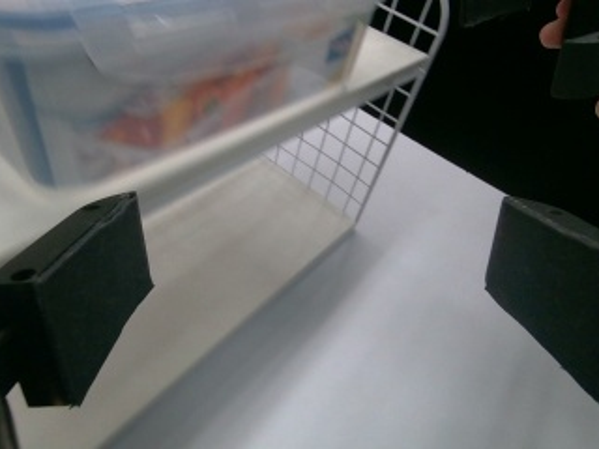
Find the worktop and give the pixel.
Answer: (418, 358)
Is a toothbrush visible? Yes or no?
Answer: no
